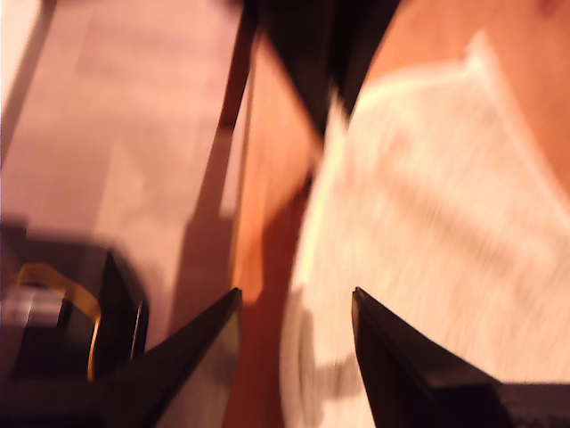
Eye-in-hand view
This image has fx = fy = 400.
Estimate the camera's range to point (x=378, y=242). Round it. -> Its depth is about 27 cm.
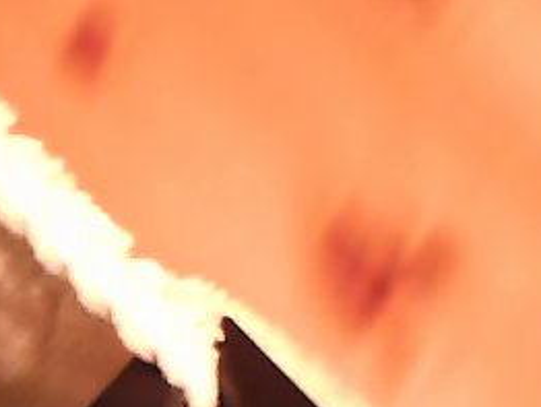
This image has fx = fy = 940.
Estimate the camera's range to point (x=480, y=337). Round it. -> Its depth is about 35 cm.
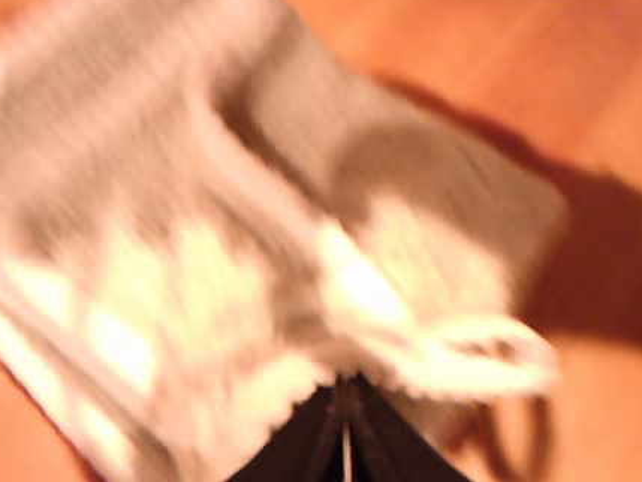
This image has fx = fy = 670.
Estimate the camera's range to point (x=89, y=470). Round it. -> Its depth is about 17 cm.
